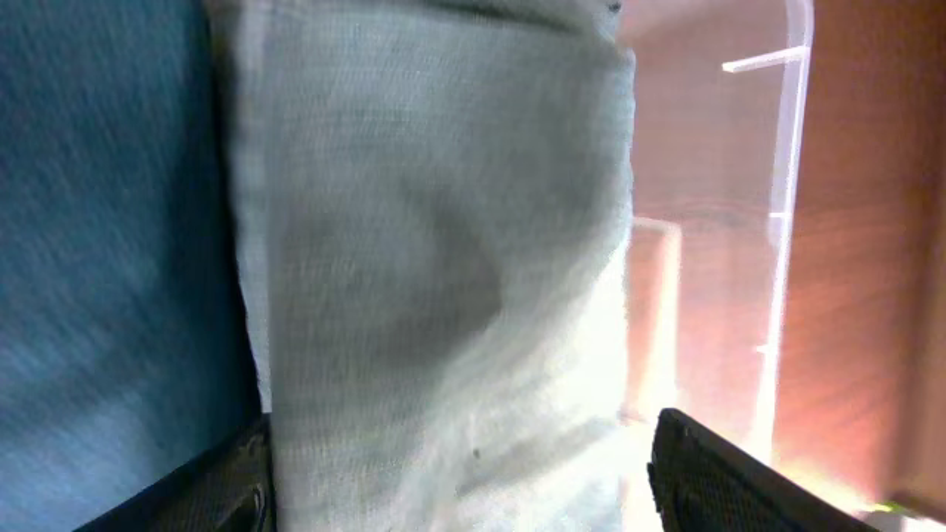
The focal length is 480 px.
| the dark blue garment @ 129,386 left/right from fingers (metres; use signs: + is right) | -0.08 |
